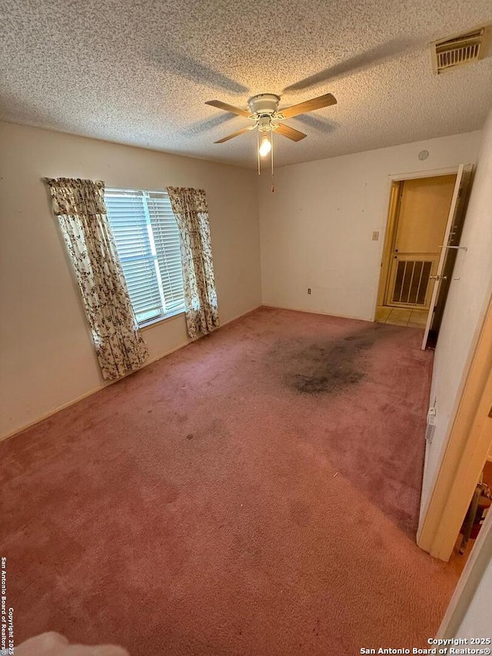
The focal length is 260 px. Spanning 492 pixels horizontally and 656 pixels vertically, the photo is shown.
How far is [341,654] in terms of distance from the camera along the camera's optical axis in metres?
1.01

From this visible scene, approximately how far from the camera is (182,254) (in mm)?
3355

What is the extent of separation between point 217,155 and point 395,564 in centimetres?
404

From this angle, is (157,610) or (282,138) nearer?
(157,610)

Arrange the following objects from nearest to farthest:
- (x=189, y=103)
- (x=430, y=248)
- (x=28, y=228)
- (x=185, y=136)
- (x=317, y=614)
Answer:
(x=317, y=614), (x=189, y=103), (x=28, y=228), (x=185, y=136), (x=430, y=248)

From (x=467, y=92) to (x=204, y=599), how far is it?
3425 mm

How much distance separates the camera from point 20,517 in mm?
1573

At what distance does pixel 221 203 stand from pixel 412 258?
325 centimetres

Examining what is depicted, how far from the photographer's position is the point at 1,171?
1941 millimetres

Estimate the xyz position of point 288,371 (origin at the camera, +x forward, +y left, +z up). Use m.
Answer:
(2.90, -0.47, -0.48)

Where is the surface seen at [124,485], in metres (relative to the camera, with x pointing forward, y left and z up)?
(1.74, 0.81, -1.05)

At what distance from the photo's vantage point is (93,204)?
2.39 meters

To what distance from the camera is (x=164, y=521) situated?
1500 millimetres

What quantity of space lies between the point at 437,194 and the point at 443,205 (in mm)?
196

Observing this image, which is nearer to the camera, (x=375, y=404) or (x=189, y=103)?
(x=189, y=103)

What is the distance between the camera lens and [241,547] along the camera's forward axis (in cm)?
136

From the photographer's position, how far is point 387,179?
3.45 meters

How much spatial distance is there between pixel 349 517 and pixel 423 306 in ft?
13.4

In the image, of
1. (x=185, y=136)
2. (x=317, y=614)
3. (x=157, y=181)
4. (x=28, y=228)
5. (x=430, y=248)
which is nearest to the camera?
(x=317, y=614)

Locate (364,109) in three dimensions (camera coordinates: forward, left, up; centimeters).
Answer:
(208, -94, 174)

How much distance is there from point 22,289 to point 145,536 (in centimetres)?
207

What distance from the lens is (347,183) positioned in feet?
12.2

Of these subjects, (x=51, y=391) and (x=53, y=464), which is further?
(x=51, y=391)
